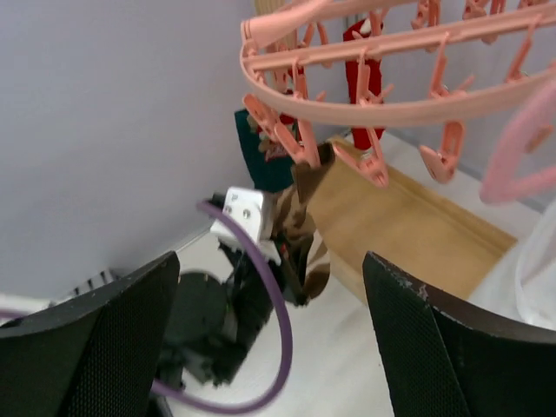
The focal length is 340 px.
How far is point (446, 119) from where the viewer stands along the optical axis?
22.1 cm

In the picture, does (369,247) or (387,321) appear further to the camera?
(369,247)

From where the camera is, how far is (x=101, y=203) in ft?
2.119

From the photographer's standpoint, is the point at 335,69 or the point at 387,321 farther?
the point at 335,69

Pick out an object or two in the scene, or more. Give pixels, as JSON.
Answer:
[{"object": "ring", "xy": [391, 109]}]

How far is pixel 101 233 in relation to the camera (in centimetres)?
68.2

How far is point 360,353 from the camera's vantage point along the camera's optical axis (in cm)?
52.3

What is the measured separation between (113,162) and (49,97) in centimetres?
14.4

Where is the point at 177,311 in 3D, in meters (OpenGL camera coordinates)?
(-0.072, -0.072, -0.244)

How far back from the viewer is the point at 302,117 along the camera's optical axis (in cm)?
26.8

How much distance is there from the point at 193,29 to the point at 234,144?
24.9 cm

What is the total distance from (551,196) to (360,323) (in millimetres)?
424

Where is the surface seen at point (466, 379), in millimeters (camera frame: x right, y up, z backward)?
(39, -35, -70)

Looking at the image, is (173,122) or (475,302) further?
(173,122)

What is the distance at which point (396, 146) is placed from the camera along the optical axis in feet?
2.605

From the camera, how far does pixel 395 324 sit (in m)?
0.110

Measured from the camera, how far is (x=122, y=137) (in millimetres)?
599

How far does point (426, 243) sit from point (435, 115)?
44.3cm
